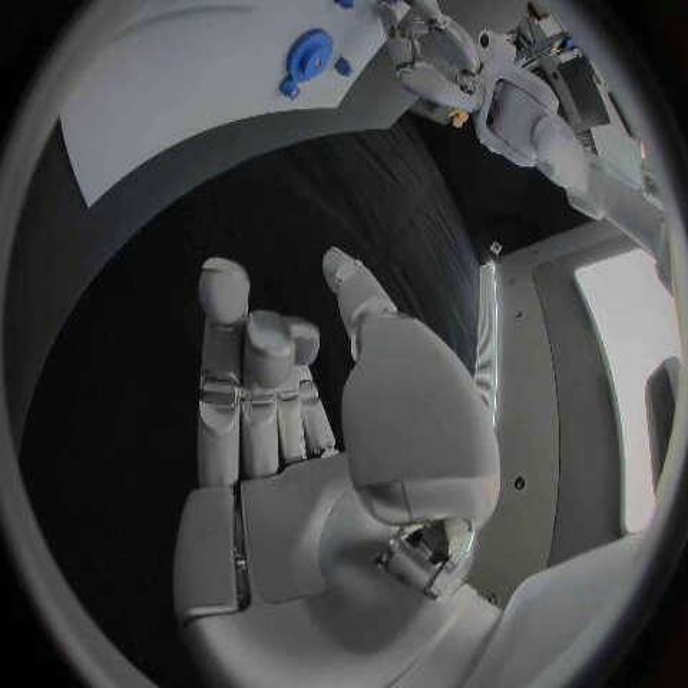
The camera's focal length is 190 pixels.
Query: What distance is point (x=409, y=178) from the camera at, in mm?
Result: 1332 mm
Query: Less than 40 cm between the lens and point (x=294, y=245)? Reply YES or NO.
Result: NO
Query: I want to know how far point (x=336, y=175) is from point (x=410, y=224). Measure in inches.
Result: 24.6 in
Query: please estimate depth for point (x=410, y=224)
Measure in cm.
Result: 122.3 cm
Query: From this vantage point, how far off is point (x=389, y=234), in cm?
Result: 106.6 cm
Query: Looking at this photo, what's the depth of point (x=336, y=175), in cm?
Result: 88.7 cm
